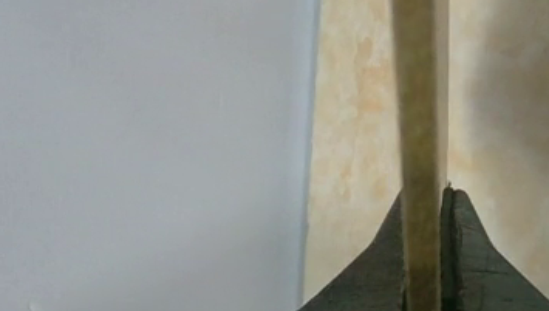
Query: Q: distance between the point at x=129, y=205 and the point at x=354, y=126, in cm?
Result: about 22.4 centimetres
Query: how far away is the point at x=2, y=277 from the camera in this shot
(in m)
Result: about 0.627 metres
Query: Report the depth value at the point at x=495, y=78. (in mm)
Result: about 516 millimetres
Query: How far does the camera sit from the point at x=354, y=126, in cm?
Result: about 67.3 centimetres
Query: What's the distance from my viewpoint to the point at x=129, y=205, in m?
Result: about 0.674 metres
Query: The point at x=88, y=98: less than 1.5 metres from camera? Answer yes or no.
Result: yes
